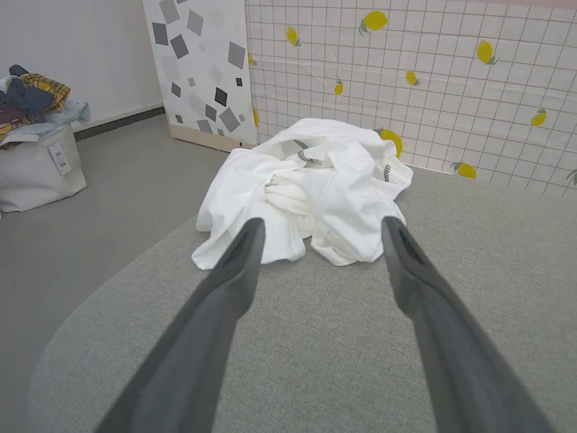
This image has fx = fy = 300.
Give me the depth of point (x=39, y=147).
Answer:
approximately 102.9 cm
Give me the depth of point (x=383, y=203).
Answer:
approximately 29.9 cm
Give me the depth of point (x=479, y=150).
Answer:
approximately 84.9 cm
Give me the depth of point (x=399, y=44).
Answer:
approximately 81.5 cm
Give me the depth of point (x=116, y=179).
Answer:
approximately 130.6 cm
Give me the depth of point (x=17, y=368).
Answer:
approximately 65.2 cm
